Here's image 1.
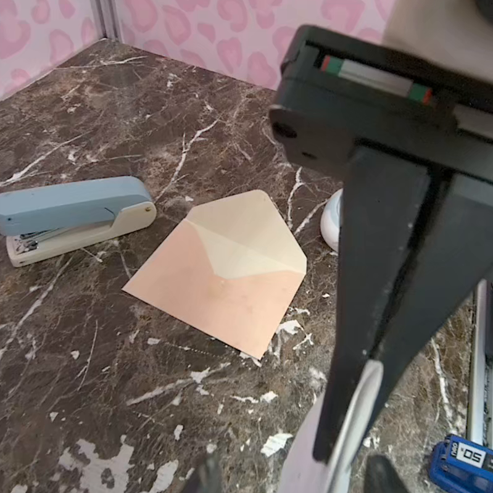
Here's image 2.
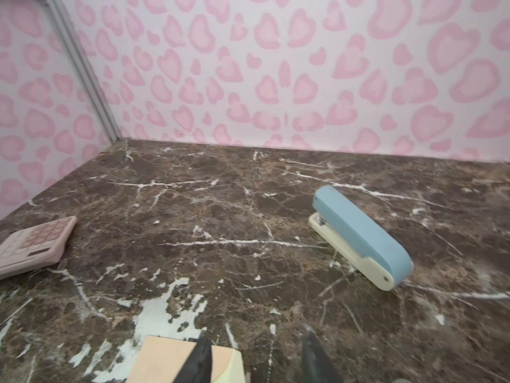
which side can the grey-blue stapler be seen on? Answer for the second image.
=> right
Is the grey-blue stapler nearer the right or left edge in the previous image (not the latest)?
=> left
